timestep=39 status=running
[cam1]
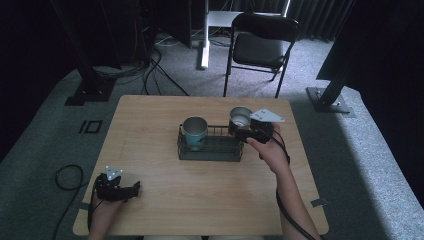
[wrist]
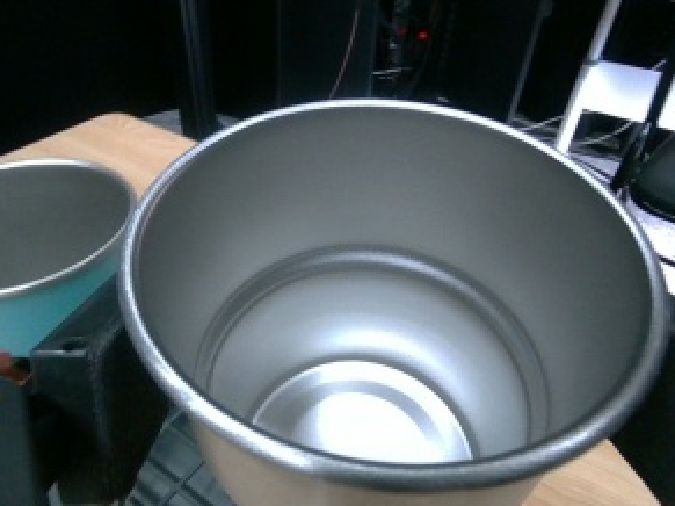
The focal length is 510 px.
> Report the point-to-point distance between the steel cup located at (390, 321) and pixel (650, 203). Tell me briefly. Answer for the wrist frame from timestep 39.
About 935 millimetres apart.
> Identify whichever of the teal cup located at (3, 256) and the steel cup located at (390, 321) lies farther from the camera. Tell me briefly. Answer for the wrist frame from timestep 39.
The farther one is the teal cup.
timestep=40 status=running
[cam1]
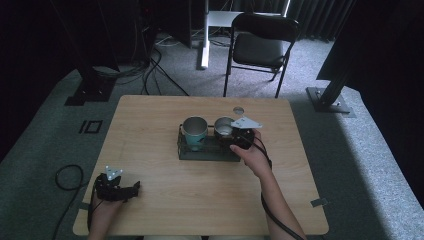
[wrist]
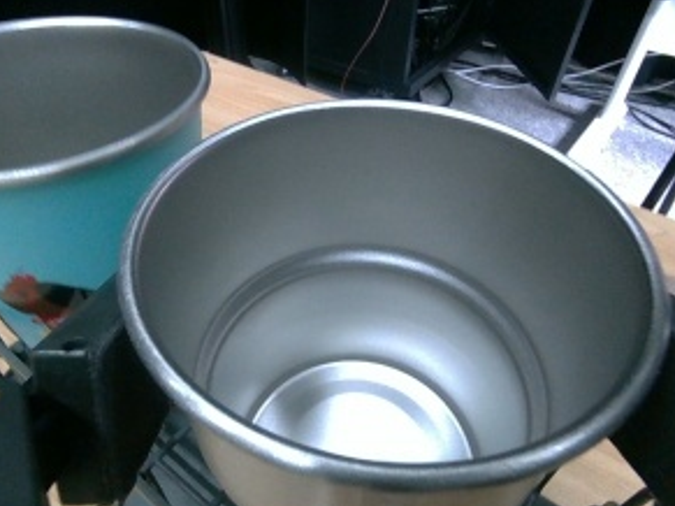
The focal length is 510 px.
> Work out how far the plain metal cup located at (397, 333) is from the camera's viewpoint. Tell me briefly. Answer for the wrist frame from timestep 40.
It's 124 millimetres away.
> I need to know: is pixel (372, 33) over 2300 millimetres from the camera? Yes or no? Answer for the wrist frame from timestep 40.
no
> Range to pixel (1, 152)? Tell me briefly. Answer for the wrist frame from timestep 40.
Maybe 155 millimetres.
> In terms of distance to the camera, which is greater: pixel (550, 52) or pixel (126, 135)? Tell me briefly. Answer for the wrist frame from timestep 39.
Farther: pixel (550, 52)
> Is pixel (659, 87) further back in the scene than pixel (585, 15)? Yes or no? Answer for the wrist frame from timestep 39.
no
